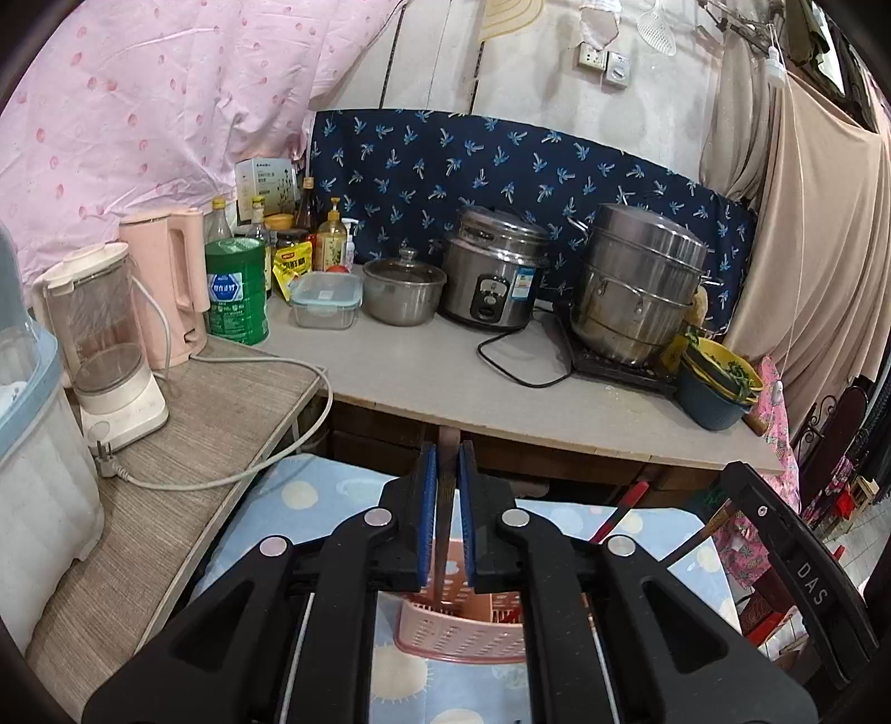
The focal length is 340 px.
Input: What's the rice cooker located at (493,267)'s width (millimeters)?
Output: 217
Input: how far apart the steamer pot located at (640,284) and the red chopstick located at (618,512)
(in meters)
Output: 0.516
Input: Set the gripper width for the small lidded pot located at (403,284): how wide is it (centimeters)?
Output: 17.3
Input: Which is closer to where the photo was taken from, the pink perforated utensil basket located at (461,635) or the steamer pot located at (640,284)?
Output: pink perforated utensil basket
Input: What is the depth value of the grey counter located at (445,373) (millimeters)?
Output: 609
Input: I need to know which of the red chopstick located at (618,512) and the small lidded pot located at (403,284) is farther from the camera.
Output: small lidded pot
